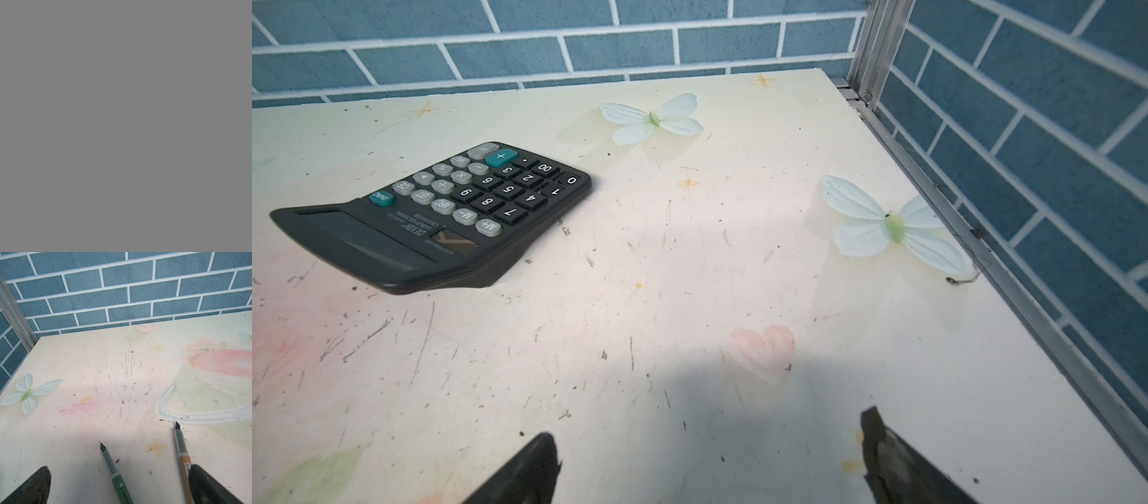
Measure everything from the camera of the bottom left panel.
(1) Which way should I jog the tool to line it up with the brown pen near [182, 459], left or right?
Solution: right
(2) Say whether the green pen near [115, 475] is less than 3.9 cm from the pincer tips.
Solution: nope
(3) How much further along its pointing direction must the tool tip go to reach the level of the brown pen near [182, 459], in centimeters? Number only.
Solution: 4.9
